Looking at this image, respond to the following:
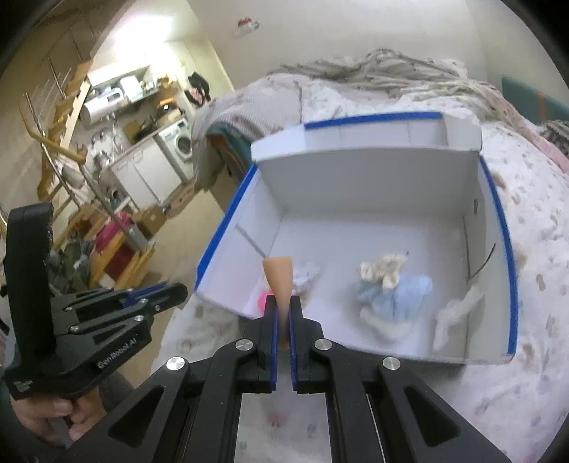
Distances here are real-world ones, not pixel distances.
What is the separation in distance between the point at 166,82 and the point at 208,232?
8.178ft

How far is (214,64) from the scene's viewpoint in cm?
266.2

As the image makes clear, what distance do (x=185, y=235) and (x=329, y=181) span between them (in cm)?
160.3

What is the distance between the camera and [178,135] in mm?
2470

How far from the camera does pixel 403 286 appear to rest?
204 millimetres

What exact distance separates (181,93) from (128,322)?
3431 mm

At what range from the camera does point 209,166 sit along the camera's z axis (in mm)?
716

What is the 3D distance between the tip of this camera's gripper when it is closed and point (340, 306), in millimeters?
172

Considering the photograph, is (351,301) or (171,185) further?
(171,185)

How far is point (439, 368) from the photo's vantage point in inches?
6.90

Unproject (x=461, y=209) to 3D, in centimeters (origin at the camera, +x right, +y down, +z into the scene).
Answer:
(27.0, -5.7, 24.5)

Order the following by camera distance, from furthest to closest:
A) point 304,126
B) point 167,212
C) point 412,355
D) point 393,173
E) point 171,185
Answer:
point 171,185
point 167,212
point 304,126
point 393,173
point 412,355

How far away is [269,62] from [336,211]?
1.623 meters

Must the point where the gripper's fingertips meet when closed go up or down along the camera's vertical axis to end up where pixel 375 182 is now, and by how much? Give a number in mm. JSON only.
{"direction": "up", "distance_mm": 129}

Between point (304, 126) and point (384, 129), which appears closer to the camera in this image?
point (384, 129)

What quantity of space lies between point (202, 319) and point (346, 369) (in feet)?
1.118

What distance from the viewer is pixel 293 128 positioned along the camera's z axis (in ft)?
1.483

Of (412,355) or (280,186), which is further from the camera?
(280,186)

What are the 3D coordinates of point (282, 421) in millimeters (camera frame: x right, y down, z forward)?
(0, 205, 198)

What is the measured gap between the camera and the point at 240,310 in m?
0.331

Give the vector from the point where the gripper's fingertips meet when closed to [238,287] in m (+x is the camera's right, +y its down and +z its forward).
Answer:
(-0.068, 0.025, 0.194)

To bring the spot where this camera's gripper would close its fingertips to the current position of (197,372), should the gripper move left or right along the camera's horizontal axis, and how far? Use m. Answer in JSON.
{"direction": "left", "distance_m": 0.032}

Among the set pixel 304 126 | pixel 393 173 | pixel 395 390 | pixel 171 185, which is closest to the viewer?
pixel 395 390

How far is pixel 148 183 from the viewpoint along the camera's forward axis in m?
2.184

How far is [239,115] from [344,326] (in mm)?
614

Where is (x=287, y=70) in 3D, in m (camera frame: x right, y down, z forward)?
(0.033, -1.258, 1.185)

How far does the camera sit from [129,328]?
9.7 cm
